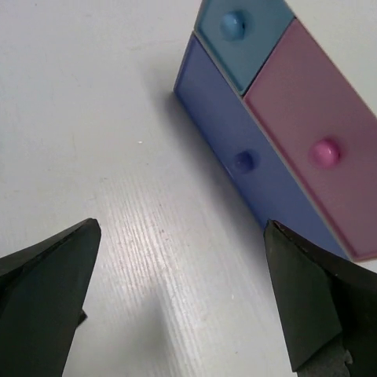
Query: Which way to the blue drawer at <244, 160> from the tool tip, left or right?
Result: Right.
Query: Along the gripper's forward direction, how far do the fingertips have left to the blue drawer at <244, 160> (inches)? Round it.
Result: 4 in.
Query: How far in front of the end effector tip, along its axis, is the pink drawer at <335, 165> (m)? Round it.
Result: 0.06 m.
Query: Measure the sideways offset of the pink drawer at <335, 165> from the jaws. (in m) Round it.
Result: Right by 0.10 m.
